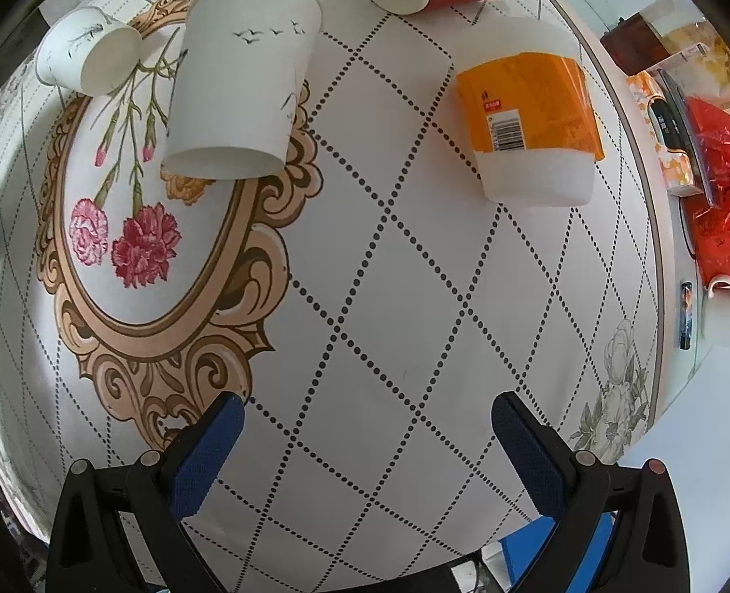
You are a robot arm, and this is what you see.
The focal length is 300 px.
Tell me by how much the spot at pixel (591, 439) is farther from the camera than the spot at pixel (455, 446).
7.0 cm
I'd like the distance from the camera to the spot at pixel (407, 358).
21.9 cm
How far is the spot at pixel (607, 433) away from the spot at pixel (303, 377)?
48.0 cm
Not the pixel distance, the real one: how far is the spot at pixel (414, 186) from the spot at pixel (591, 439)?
43.6 cm
